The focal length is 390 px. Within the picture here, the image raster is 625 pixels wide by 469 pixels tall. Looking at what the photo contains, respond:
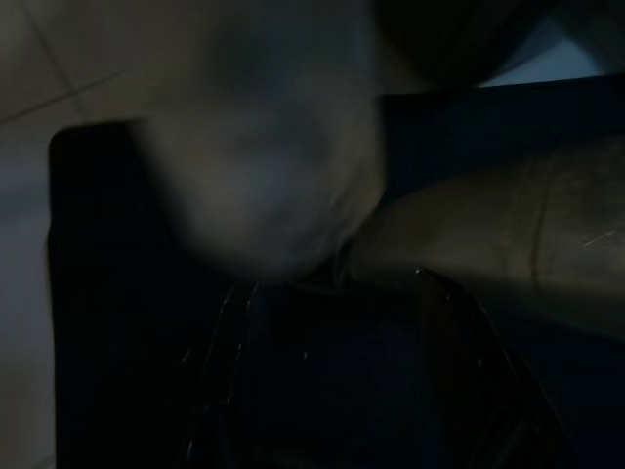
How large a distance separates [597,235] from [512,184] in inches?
2.07

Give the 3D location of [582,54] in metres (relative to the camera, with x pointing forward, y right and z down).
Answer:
(0.947, 0.672, -0.454)

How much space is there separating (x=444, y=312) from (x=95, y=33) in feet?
3.382

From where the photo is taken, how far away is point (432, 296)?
10.0 cm

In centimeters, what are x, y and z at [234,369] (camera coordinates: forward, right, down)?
(7.4, -1.5, 2.6)

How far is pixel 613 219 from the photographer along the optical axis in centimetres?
14.3

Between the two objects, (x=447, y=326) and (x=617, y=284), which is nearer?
(x=447, y=326)

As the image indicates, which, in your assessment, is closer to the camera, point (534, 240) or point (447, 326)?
point (447, 326)

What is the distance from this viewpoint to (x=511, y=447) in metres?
0.064

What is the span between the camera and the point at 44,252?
2.230 feet

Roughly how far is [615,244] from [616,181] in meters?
0.026

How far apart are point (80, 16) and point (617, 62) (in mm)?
1283

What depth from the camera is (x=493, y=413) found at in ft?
0.224

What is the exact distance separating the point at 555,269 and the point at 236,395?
0.146 m

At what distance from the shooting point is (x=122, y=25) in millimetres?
853

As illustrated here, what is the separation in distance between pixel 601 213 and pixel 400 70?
846 millimetres

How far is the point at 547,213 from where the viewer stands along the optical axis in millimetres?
167

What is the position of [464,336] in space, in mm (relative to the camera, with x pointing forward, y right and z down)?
(80, 32, 21)

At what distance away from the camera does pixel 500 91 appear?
2.993 feet

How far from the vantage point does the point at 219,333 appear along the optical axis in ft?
0.245
